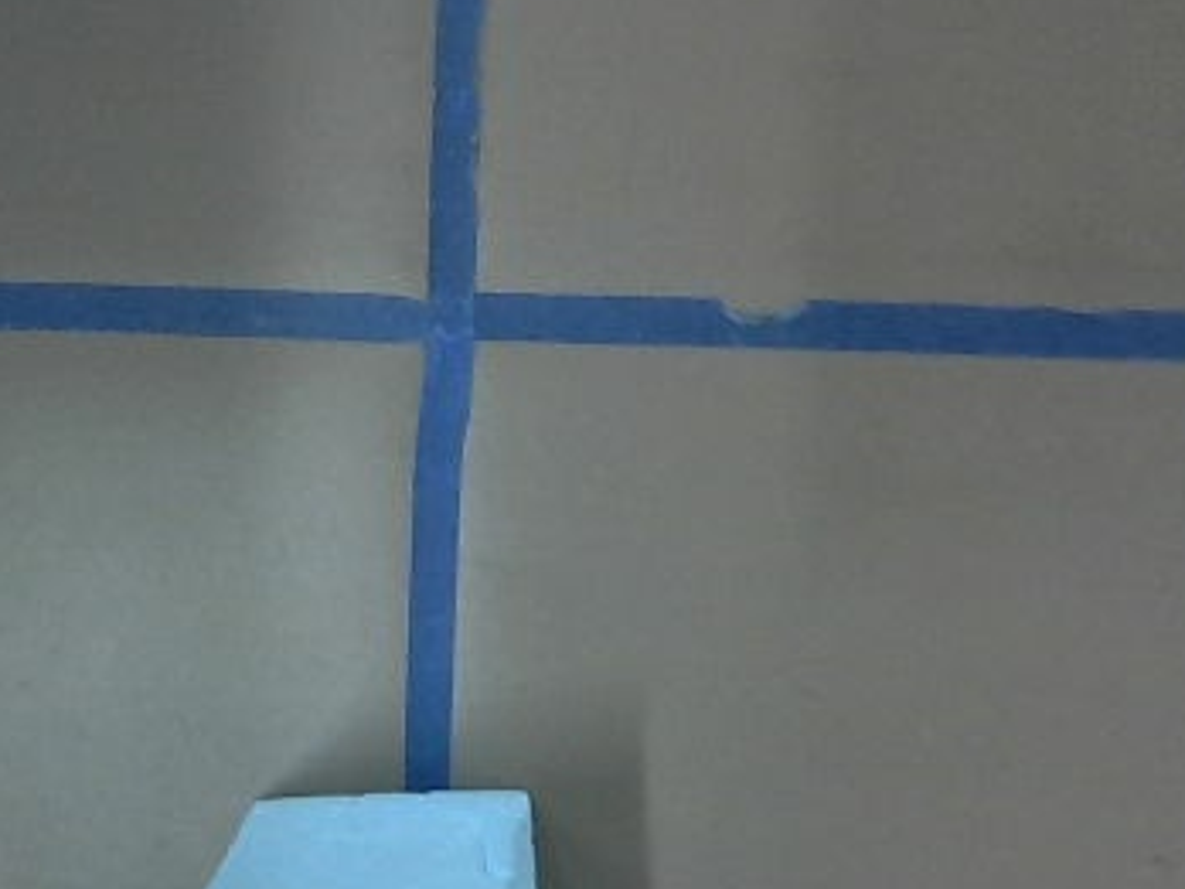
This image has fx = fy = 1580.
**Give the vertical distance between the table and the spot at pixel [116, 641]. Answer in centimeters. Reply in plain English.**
Its height is 0.0 centimeters.

